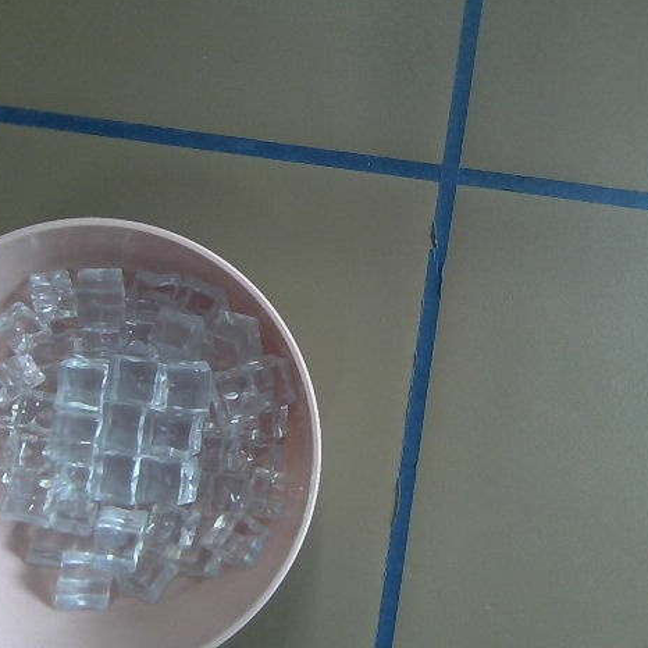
From where the picture was taken, the ice at (84, 586) is about 12.7 inches away.
For the ice at (84, 586), the width is 1.0 inches.
